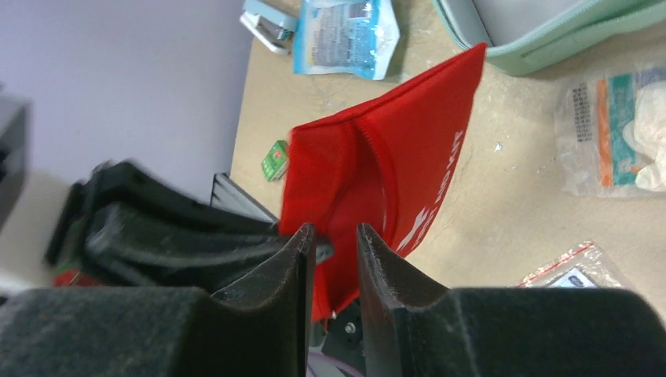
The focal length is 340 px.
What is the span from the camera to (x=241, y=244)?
17.7 centimetres

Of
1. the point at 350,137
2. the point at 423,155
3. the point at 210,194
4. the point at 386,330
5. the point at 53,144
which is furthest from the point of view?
the point at 210,194

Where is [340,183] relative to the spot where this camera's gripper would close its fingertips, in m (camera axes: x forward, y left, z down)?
(0.019, -0.002, -0.020)

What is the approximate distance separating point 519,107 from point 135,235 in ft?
0.986

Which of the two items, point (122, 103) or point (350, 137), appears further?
point (122, 103)

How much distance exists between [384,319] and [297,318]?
0.031 metres

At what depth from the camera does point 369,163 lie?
16.6 cm

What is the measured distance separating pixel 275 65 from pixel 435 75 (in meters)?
0.384

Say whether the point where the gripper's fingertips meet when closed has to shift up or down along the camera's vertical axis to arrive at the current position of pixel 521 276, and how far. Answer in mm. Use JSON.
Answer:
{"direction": "down", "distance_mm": 60}

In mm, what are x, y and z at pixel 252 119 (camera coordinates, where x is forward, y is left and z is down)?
(554, 141, -121)

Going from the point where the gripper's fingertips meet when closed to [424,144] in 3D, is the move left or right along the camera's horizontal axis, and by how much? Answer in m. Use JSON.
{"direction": "right", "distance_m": 0.045}

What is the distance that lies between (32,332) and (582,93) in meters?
0.332

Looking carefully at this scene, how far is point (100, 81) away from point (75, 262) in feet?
1.374

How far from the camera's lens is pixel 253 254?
176 mm

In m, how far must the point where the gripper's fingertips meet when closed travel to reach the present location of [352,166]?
0.032

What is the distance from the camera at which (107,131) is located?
47.7 centimetres

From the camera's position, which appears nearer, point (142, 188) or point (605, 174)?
point (142, 188)

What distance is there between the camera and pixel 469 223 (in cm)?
33.7

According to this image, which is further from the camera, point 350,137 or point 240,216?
point 240,216

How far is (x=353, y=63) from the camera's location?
0.389 meters

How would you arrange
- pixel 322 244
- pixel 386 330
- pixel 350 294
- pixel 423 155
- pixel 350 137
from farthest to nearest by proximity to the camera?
1. pixel 350 294
2. pixel 322 244
3. pixel 423 155
4. pixel 350 137
5. pixel 386 330

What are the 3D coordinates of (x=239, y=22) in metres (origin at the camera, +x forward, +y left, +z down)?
(0.532, 0.157, -0.270)

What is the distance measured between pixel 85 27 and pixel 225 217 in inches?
15.45

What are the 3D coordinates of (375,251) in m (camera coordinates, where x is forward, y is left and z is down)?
(0.107, -0.011, 0.018)

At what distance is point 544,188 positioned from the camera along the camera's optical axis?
0.290 metres

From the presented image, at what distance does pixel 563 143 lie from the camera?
0.276 metres

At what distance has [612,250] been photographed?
263 mm
